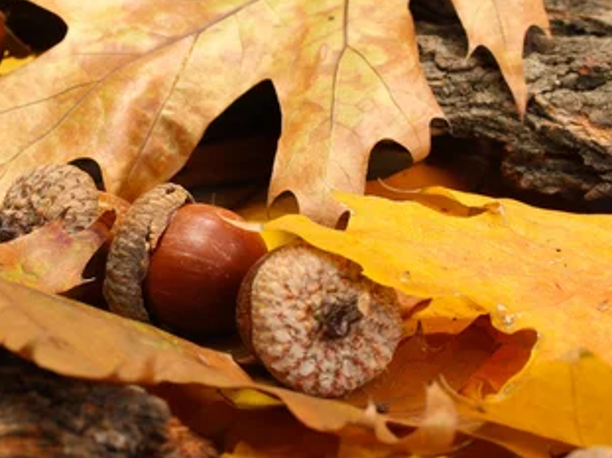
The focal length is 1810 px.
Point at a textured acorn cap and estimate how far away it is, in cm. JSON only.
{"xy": [317, 321], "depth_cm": 20.9}
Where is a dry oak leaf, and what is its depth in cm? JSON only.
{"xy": [250, 0], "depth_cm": 25.7}
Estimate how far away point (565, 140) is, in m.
0.242
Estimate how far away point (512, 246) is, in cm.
22.0
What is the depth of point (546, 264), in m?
0.218
